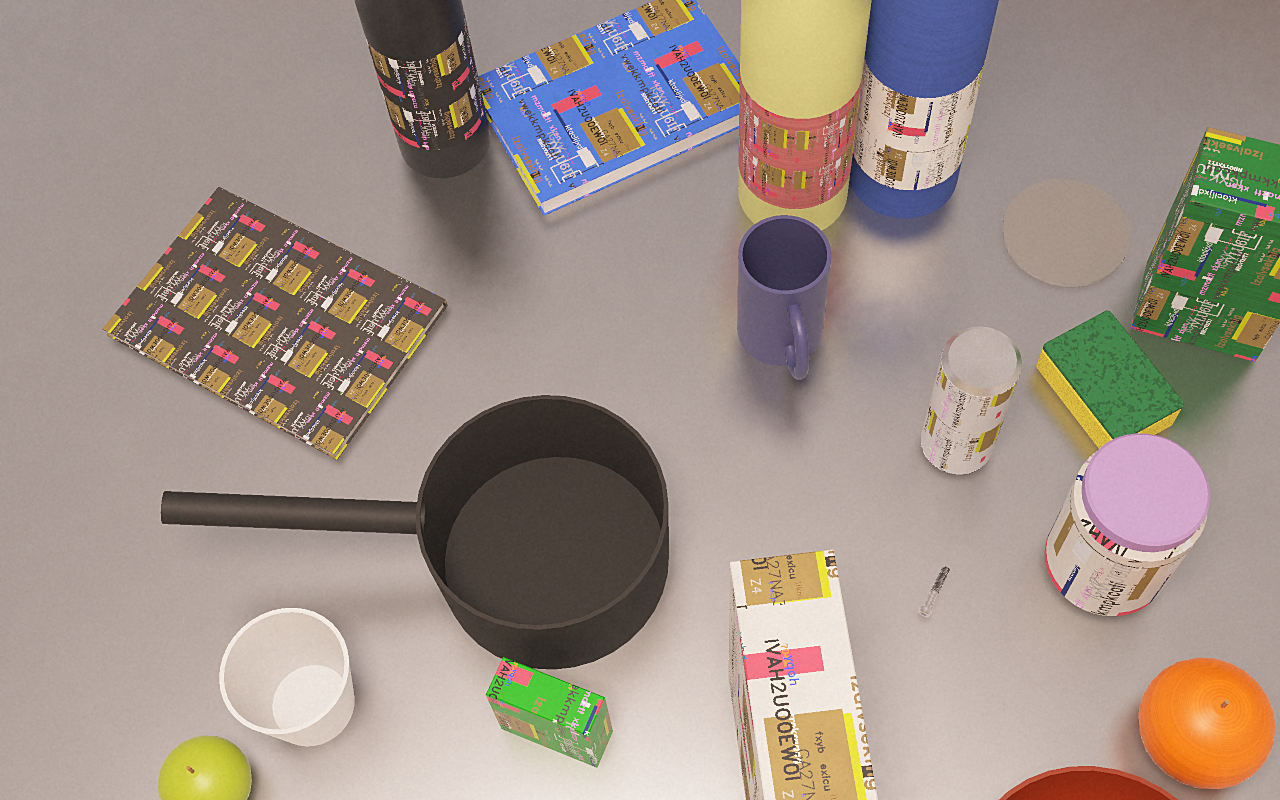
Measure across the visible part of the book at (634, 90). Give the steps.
Real size ≈ 20.6 cm
Edges: (505, 148), (728, 48)
Size in pixels = √((728 − 505)² + (148 − 48)²) = 244 px
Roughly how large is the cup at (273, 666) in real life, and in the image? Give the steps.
Real size ≈ 8.9 cm
Edges: (226, 650), (353, 695)
Size in pixels = √((353 − 226)² + (695 − 650)²) = 135 px
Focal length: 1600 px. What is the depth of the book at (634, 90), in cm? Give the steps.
Depth = focal length × real size / size in pixels = 1600 × 20.6 / 244 = 135.1 cm
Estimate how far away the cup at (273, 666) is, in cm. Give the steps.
Depth = focal length × real size / size in pixels = 1600 × 8.9 / 135 = 105.5 cm
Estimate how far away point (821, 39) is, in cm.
106.0
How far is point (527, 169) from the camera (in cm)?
128.8
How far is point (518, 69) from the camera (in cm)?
133.4
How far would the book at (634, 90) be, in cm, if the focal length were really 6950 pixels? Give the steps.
Depth = focal length × real size / size in pixels = 6950 × 20.6 / 244 = 586.8 cm
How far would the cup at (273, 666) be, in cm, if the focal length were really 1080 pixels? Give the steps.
Depth = focal length × real size / size in pixels = 1080 × 8.9 / 135 = 71.2 cm
